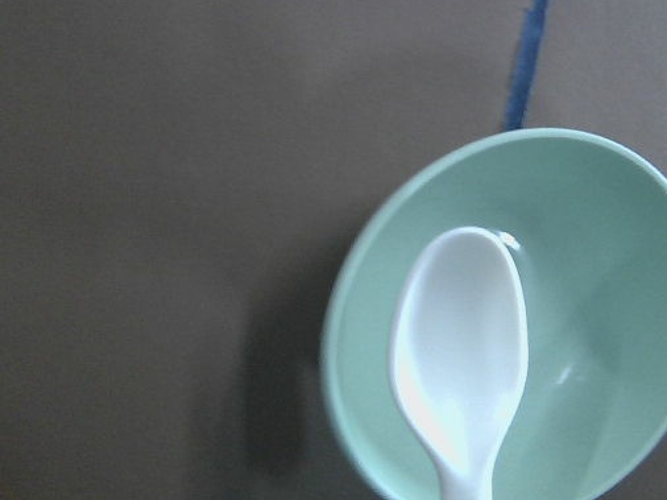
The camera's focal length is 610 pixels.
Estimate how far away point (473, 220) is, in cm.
23.3
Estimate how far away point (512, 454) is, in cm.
22.9
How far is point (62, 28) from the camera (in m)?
0.197
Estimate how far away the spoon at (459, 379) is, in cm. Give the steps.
True size ≈ 3.1 cm
Opposite edges: (392, 379), (525, 379)
Apparent size = 525 − 392 = 133 px
Distance = focal length × true size ÷ apparent size = 610 × 3.1 ÷ 133 = 14.2 cm
